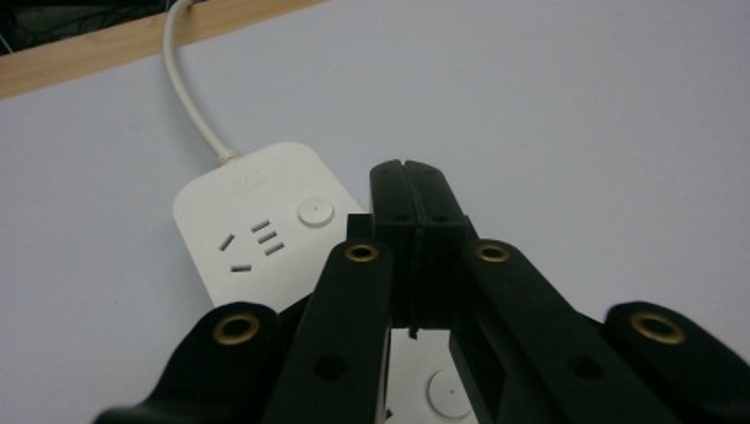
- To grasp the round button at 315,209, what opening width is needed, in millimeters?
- 15 mm or so.
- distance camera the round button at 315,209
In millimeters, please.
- It's about 159 mm away.
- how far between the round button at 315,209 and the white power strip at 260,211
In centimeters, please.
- About 2.4 cm, straight-line.
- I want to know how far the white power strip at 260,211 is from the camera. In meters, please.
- The white power strip at 260,211 sits about 0.161 m away.
